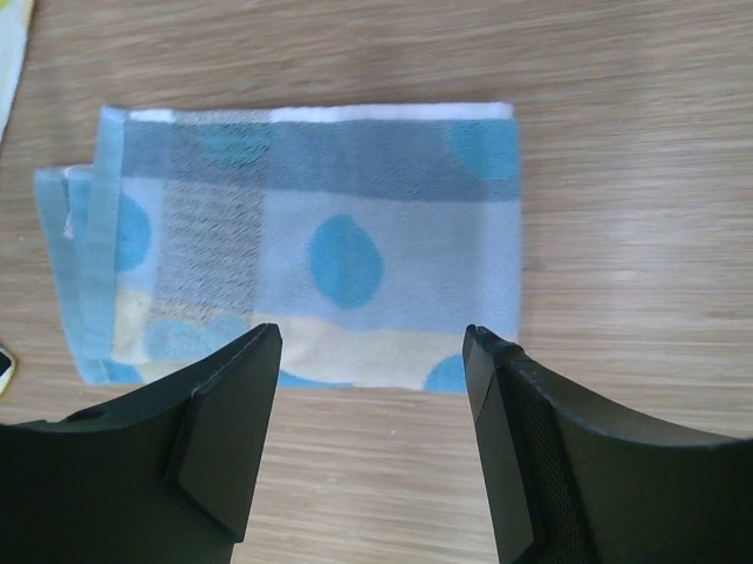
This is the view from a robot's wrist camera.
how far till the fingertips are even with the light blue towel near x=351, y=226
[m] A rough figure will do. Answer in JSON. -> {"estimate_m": 0.08}
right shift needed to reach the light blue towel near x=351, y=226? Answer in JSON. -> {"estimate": false}
